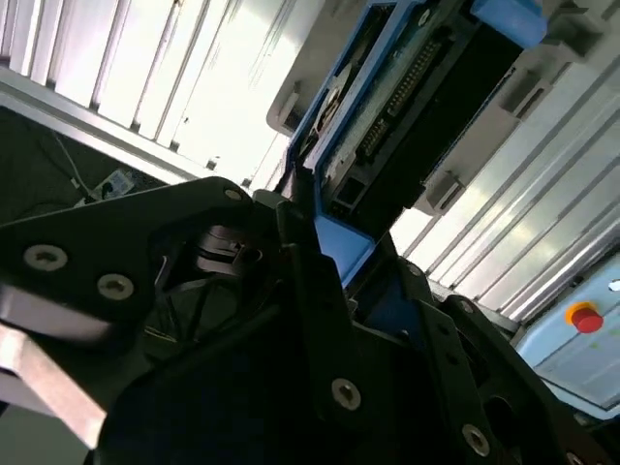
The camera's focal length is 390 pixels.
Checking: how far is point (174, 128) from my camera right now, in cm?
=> approx. 37.3 cm
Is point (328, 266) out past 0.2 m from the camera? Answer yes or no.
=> no
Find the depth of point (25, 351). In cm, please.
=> approx. 6.1 cm
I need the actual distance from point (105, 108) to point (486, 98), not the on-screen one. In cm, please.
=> approx. 36.3 cm
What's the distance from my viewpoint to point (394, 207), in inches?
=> approx. 4.6 in
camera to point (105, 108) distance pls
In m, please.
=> approx. 0.360 m
